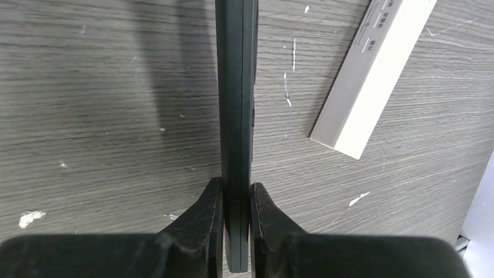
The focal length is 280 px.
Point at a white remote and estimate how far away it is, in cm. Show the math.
Position in the image: (370, 71)
Endpoints: (346, 56), (396, 81)
Apparent size = √((396 − 346)² + (81 − 56)²) = 56 px
Actual size ≈ 3.6 cm
Depth = focal length × actual size ÷ apparent size = 280 × 3.6 ÷ 56 = 18.0 cm
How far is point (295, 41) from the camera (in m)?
0.159
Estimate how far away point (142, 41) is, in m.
0.120
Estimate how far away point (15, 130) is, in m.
0.107
